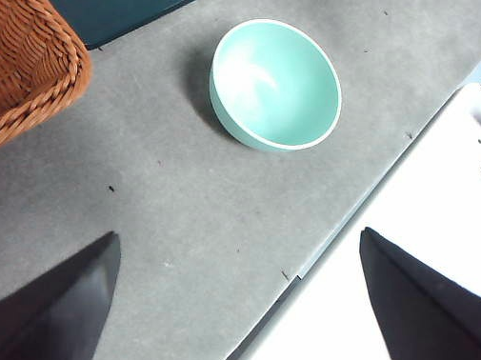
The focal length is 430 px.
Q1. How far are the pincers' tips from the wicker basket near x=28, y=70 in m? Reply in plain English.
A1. Straight-line range from the fingertips to the wicker basket near x=28, y=70: 0.27 meters.

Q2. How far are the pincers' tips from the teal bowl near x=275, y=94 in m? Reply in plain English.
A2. Straight-line range from the fingertips to the teal bowl near x=275, y=94: 0.31 meters.

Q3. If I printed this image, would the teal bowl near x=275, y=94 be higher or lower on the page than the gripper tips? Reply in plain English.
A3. In the image, the teal bowl near x=275, y=94 appears higher than the gripper tips.

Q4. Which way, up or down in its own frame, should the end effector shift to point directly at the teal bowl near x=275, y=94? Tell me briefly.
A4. Shift down.

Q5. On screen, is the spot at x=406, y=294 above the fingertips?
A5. No.

